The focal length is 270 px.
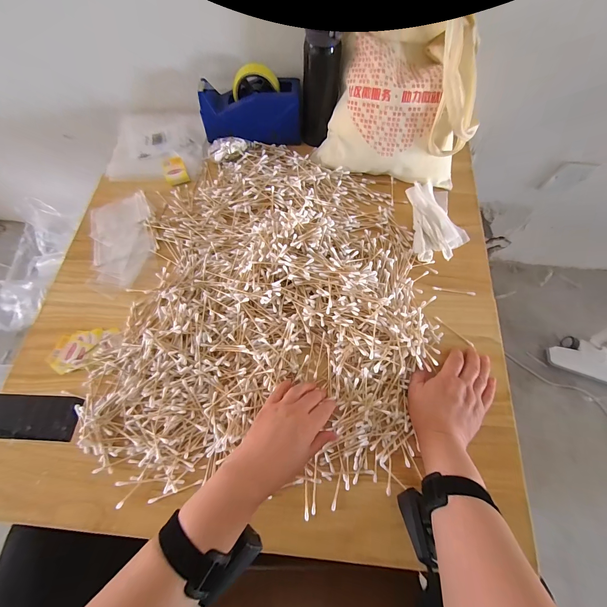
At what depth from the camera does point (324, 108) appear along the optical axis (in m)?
0.534

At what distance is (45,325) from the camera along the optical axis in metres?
0.461

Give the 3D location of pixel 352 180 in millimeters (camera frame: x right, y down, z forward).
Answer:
(99, -248, 551)

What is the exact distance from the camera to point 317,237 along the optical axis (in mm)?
463

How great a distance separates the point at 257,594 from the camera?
1.464ft

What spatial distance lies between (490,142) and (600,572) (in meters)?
1.192

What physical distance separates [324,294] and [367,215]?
0.212 m

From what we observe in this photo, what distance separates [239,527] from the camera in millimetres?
269

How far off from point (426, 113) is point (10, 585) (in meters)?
0.916

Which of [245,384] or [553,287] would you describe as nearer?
[245,384]

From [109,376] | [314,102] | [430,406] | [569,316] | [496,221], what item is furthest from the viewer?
[569,316]

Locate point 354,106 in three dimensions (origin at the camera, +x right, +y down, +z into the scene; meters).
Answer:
(0.089, -0.346, 0.480)

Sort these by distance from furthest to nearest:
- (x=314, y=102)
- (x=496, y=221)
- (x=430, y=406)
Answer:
(x=496, y=221)
(x=314, y=102)
(x=430, y=406)

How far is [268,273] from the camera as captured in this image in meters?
0.439

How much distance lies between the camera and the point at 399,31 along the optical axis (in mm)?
433

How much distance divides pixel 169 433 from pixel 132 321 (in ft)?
0.645

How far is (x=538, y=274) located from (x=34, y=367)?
1.470m

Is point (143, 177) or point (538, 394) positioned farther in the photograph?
point (538, 394)

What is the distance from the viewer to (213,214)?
519 millimetres

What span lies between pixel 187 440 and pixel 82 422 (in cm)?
15.4

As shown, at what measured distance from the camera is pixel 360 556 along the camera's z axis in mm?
346

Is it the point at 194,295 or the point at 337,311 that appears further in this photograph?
the point at 194,295

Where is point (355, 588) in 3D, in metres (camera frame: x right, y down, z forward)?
(0.083, 0.457, 0.438)
